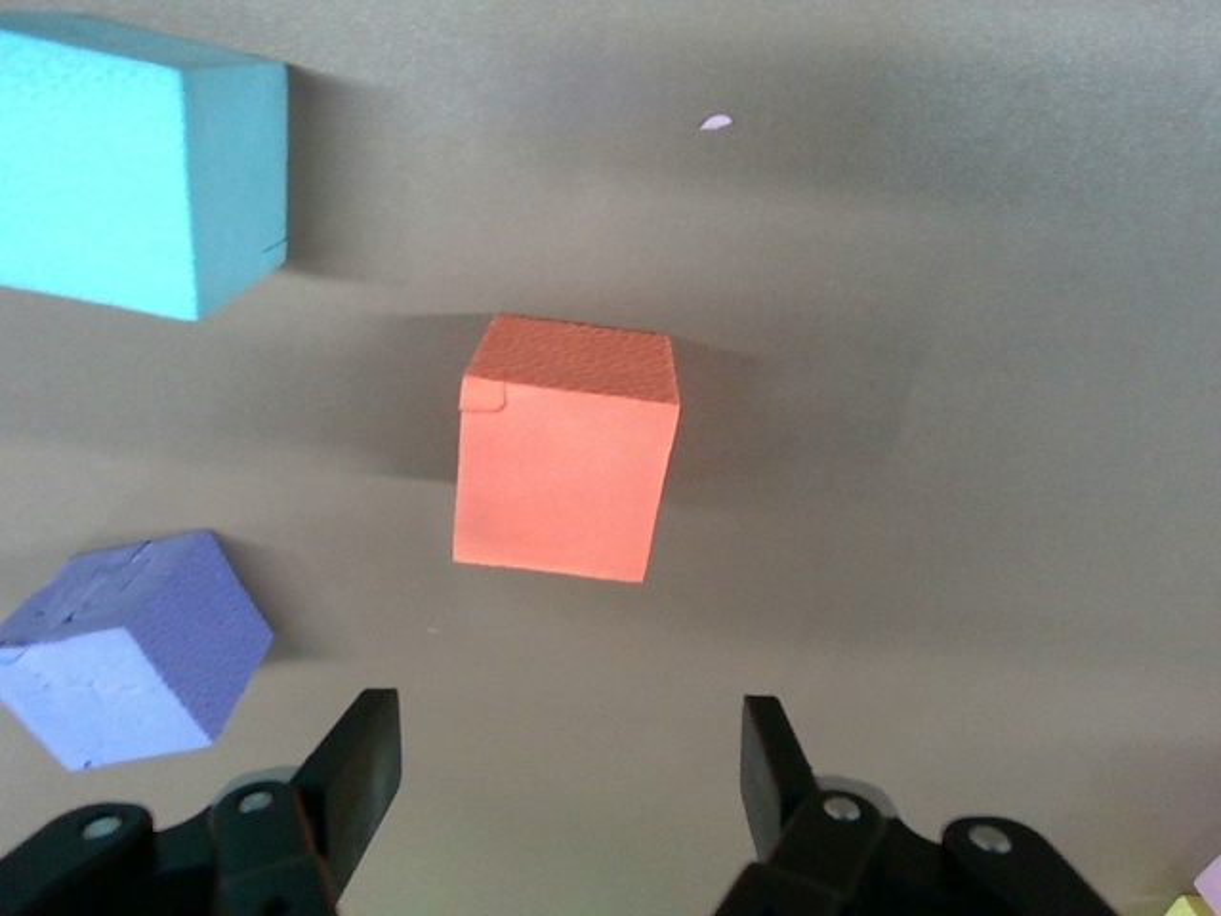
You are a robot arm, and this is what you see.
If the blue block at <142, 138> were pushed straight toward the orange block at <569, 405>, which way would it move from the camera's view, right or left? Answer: right
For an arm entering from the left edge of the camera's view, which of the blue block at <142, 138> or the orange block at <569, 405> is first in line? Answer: the blue block
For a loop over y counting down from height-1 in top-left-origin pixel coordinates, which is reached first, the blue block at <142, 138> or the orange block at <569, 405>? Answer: the orange block
